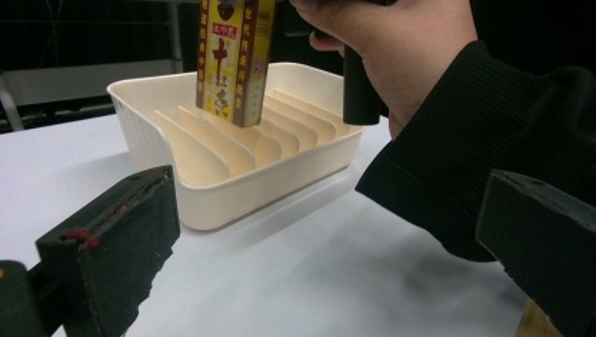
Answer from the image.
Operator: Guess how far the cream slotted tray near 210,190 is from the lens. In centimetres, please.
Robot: Its depth is about 22.4 centimetres.
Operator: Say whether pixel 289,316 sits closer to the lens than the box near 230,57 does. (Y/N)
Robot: Y.
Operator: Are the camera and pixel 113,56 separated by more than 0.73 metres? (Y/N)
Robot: Y.
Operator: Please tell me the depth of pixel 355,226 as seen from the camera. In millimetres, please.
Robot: I'd estimate 280 millimetres.
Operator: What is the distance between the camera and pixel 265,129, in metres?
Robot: Its depth is about 0.304 metres.
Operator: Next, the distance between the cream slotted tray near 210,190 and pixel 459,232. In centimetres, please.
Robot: That's roughly 16.1 centimetres.
